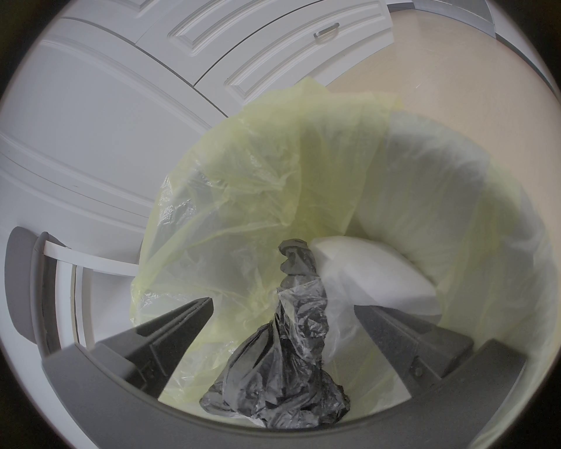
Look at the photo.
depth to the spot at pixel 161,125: 26.5 centimetres.
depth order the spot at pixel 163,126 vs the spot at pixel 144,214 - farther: The spot at pixel 144,214.
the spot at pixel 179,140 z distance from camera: 31.8 centimetres.
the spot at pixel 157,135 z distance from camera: 27.5 centimetres.
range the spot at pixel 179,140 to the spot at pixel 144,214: 26.7 centimetres.
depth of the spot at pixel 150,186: 35.0 centimetres.
